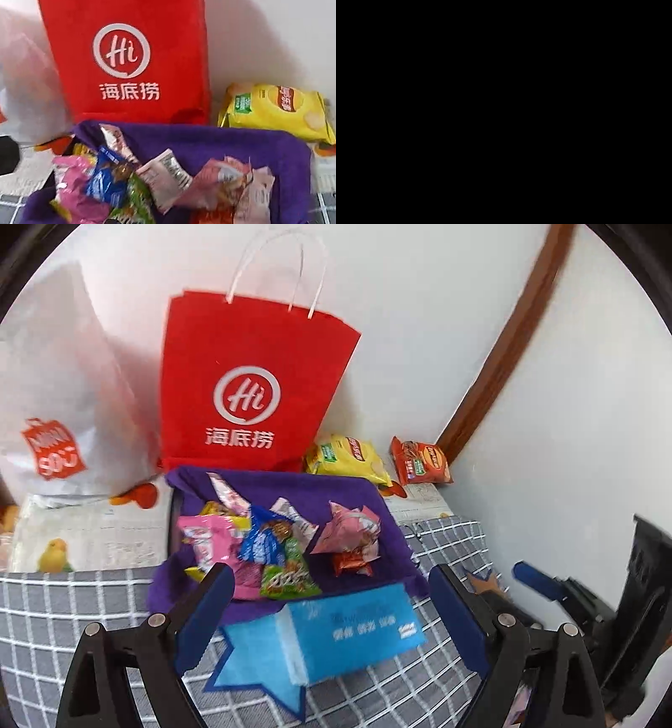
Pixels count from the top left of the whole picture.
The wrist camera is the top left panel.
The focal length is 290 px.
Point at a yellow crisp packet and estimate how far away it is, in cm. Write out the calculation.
Position in the image: (275, 108)
Edge pixels: (224, 100), (329, 121)
Apparent span = sqrt((329 - 224)^2 + (121 - 100)^2) = 107 px
True span: about 18.3 cm
Depth = focal length * true span / apparent span = 290 * 18.3 / 107 = 49.6 cm
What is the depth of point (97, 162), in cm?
32.9
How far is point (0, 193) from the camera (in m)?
0.382
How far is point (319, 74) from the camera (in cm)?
51.3
